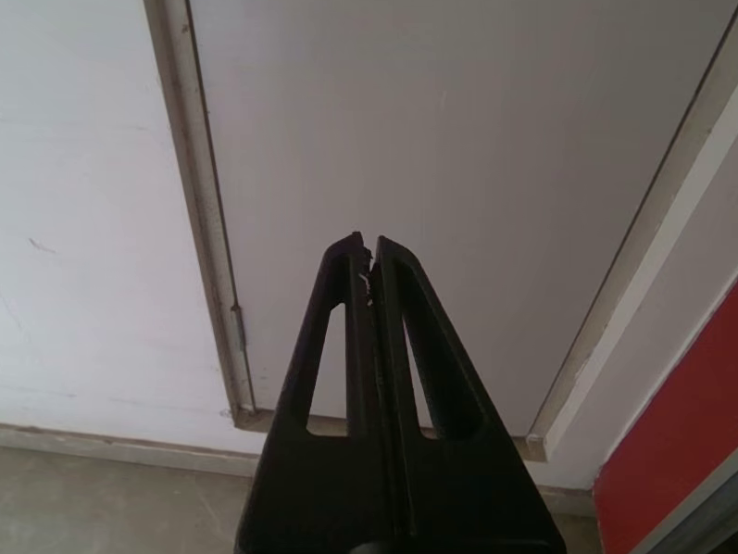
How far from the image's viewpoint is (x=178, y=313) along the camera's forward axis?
844mm

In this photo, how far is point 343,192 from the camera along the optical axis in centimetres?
71.1

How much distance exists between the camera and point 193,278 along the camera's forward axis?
0.790 metres

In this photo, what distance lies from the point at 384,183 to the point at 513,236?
173 millimetres

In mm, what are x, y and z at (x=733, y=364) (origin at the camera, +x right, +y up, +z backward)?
(402, -98, -707)

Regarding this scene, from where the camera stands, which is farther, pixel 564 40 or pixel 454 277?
pixel 454 277

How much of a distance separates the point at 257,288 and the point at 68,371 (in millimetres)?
396

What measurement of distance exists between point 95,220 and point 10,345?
0.369 m

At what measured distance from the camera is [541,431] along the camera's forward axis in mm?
1051

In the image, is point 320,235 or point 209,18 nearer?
point 209,18

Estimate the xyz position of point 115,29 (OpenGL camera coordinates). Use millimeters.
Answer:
(-240, 234, -547)

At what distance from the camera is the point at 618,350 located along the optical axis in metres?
0.832

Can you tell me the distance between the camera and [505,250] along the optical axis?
0.762 m

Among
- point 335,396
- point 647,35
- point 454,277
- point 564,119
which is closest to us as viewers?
point 647,35

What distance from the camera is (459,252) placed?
769 mm

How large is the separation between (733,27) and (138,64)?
54.6 cm

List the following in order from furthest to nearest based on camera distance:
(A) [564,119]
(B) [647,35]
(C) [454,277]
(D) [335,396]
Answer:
(D) [335,396] → (C) [454,277] → (A) [564,119] → (B) [647,35]

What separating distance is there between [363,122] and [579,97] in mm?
213

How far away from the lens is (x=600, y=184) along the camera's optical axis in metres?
0.684

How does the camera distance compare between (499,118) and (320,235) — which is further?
(320,235)

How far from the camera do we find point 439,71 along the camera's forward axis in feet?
1.955

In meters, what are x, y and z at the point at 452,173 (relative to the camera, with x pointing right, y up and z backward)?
(0.089, 0.115, -0.683)

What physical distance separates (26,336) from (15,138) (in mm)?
398
